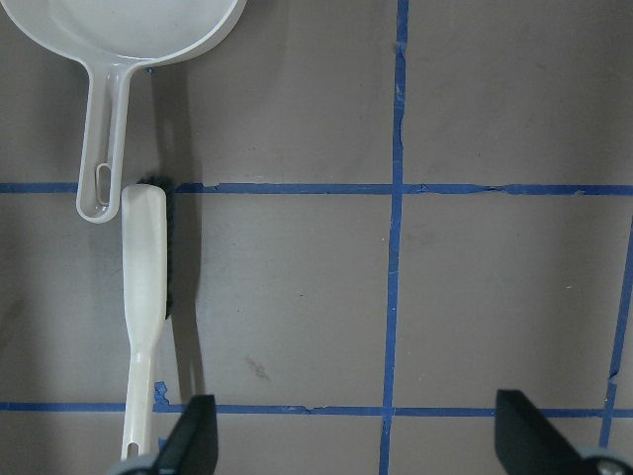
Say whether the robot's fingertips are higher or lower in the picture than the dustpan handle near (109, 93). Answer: Lower.
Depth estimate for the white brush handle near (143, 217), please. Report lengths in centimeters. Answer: 41 cm.
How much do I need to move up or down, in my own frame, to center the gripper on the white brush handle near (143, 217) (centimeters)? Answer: Up 5 cm.
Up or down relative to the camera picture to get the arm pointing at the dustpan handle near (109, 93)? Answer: Up.
